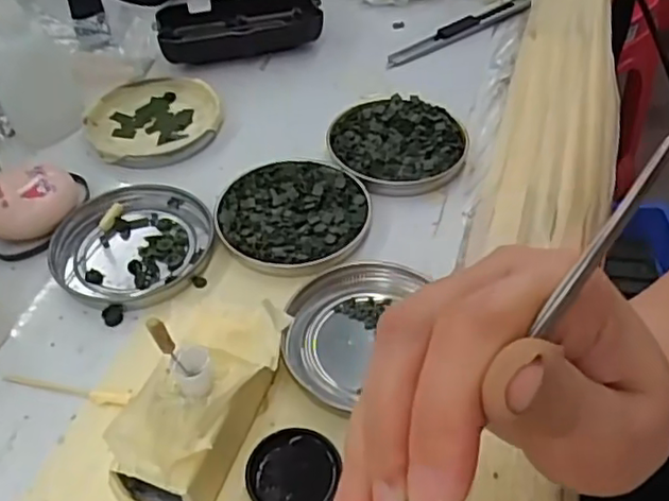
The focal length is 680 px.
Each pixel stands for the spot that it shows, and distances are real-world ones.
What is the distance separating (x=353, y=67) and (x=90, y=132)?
187mm

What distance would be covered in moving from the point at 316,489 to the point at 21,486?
0.12m

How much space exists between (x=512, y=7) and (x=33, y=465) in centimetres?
43.5

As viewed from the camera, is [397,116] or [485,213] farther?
[397,116]

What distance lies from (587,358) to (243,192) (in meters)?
0.23

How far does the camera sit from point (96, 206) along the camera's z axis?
360mm

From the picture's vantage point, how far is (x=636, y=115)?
121.3 cm

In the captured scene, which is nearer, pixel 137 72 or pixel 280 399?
pixel 280 399

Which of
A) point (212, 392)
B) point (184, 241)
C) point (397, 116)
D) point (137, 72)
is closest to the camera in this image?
point (212, 392)

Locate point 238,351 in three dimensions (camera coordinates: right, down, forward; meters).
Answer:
(-0.037, 0.039, 0.261)

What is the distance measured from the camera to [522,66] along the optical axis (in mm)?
445

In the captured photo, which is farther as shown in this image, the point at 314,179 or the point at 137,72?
the point at 137,72

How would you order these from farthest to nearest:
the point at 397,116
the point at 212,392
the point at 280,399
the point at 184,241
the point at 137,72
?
the point at 137,72 → the point at 397,116 → the point at 184,241 → the point at 280,399 → the point at 212,392

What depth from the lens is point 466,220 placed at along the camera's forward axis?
13.98 inches

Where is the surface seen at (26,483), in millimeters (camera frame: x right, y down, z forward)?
(-120, 90, 263)

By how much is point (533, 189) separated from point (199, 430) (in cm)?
22.0

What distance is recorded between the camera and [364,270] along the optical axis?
1.054 ft

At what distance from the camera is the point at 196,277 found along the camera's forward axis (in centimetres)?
33.0

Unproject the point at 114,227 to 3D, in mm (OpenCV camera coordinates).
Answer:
(-115, -12, 355)

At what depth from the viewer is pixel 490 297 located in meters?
0.16

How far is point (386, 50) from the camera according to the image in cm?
49.2

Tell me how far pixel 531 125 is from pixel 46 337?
11.29 inches

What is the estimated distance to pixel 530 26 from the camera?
48.1cm
